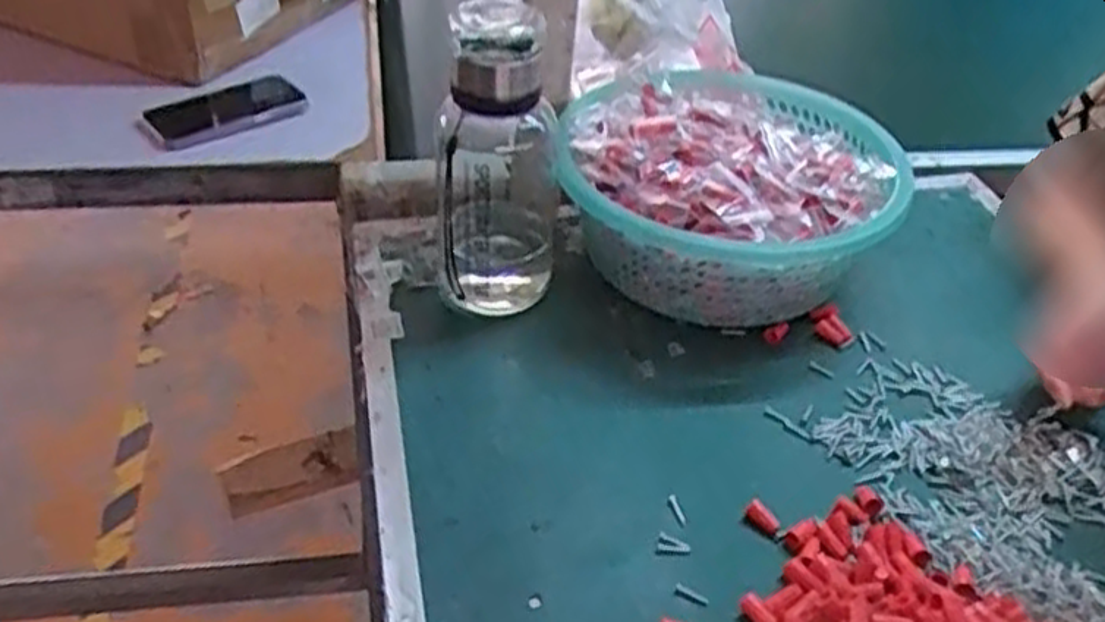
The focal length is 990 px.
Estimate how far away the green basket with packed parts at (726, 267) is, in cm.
81.6
